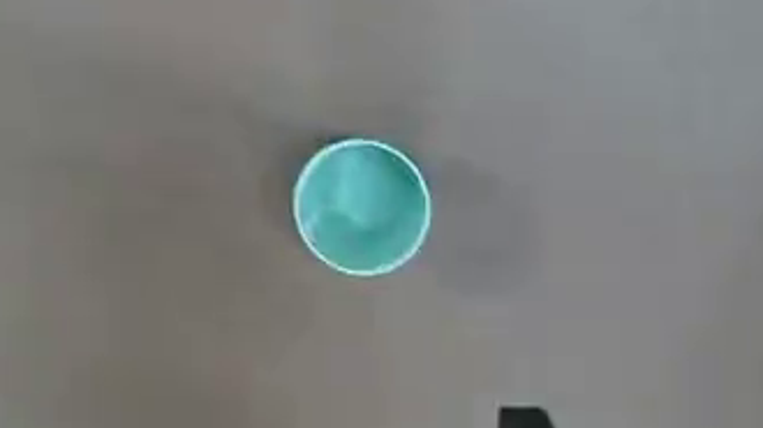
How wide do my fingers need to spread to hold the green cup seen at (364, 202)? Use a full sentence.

A gripper closing on the green cup seen at (364, 202) needs an opening of about 85 millimetres.

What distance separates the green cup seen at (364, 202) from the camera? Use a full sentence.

Along the camera's viewing axis, the green cup seen at (364, 202) is 573 millimetres out.

